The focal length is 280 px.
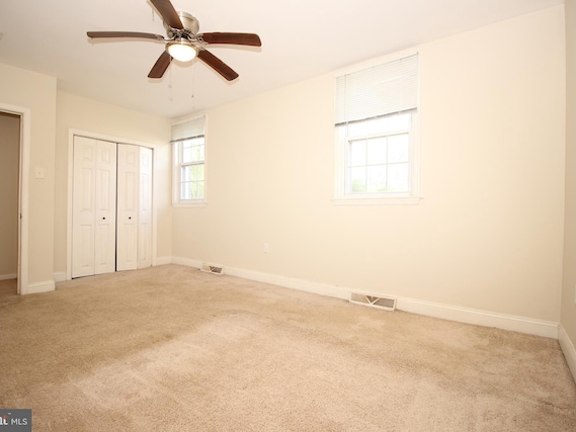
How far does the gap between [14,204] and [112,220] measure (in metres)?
1.40

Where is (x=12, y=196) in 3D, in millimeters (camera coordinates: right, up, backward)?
(-4293, 300, -4286)

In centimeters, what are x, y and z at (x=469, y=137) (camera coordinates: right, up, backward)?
(167, 73, -258)

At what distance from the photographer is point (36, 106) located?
11.3ft

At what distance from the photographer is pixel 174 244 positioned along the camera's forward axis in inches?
212

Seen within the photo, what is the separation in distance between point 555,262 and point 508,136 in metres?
1.10

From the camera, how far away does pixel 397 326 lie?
2.50 meters

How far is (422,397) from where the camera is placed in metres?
1.53

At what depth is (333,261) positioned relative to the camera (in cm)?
340

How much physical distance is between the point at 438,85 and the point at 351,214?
1550 millimetres

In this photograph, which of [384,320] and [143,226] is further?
[143,226]

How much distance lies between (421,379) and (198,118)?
4875mm

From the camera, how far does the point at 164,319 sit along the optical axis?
8.60ft

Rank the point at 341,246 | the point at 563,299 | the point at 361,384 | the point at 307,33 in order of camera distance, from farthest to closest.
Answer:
the point at 341,246, the point at 307,33, the point at 563,299, the point at 361,384

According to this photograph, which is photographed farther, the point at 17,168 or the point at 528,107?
the point at 17,168

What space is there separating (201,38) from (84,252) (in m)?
3.89

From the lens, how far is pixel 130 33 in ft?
6.69

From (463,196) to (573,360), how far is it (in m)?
1.40

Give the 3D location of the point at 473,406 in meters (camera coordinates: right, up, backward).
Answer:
(0.97, -1.00, -1.47)

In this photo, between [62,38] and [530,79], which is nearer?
[530,79]

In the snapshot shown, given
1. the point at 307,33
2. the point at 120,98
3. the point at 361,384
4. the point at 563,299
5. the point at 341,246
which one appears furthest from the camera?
the point at 120,98

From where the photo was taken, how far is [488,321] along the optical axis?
2.48 m

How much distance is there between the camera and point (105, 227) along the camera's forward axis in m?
4.57
